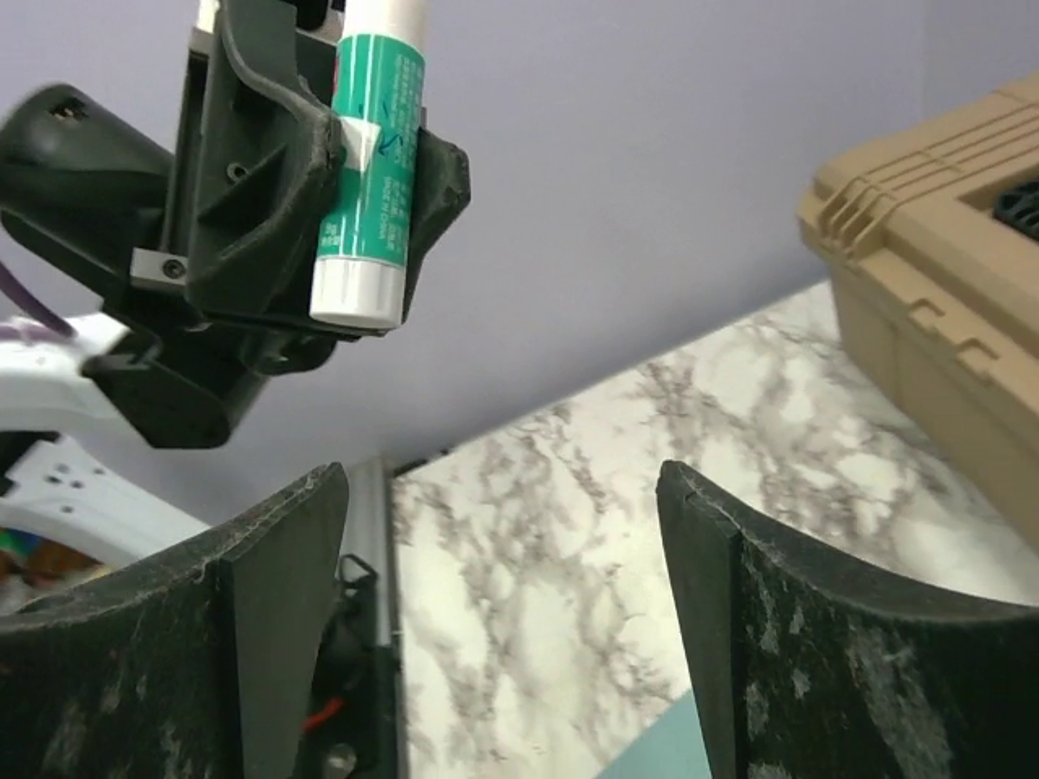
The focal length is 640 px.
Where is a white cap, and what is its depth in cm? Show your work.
Position in the image: (354, 292)
Edges: (311, 287), (403, 298)
Apparent size = √((403 − 311)² + (298 − 287)²) = 93 px
Actual size ≈ 2.0 cm
Depth = focal length × actual size / apparent size = 640 × 2.0 / 93 = 13.8 cm
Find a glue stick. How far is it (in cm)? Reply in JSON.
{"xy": [380, 64], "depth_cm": 13.3}
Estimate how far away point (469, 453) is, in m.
0.77
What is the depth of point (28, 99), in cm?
23.2
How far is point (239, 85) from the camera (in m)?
0.18
